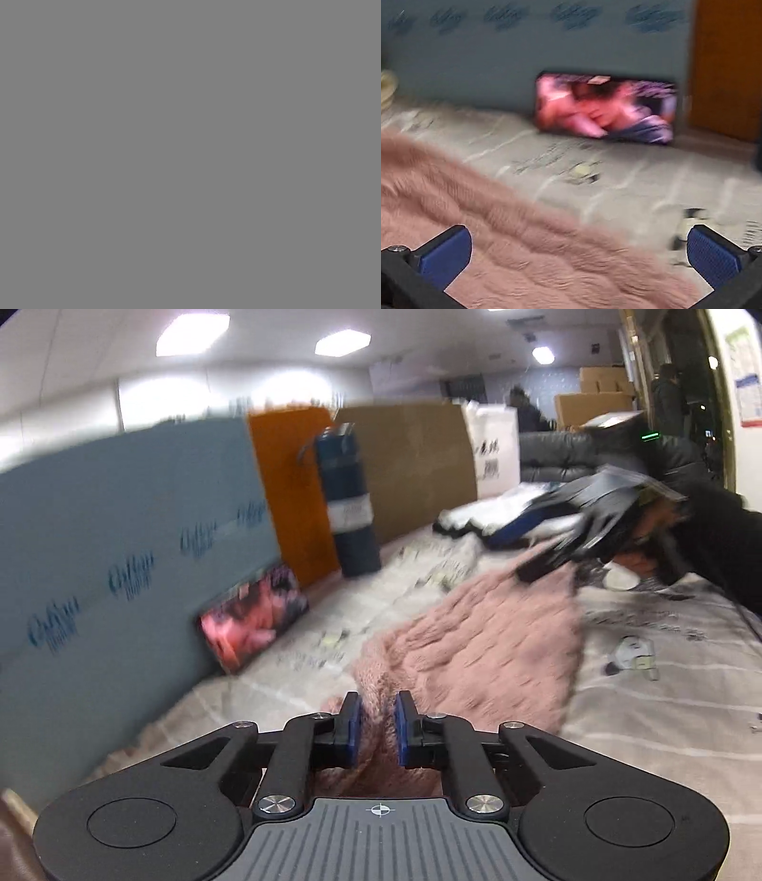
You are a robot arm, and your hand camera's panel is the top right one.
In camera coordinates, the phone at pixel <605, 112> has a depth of 389 mm.
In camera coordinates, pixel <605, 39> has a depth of 373 mm.
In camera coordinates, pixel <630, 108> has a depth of 382 mm.
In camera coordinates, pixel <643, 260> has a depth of 198 mm.
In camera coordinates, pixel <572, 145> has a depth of 382 mm.
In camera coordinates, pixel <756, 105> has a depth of 362 mm.
